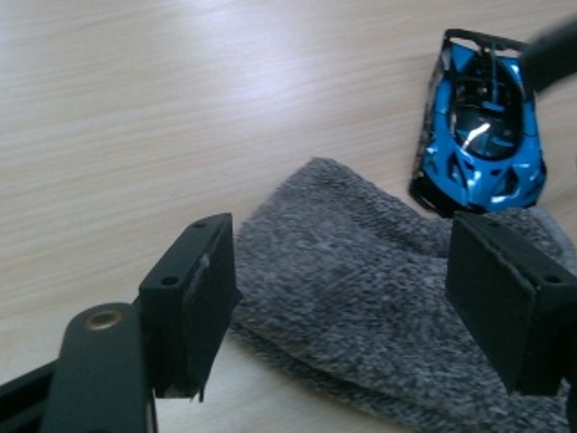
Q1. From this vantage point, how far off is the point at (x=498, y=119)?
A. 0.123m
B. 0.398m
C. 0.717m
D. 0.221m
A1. D.

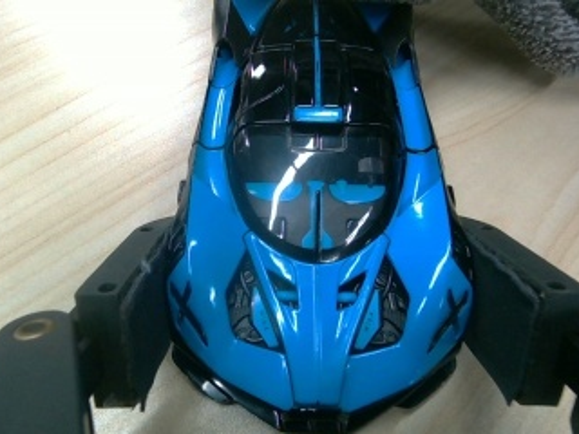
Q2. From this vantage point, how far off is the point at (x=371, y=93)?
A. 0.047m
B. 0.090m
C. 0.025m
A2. B.

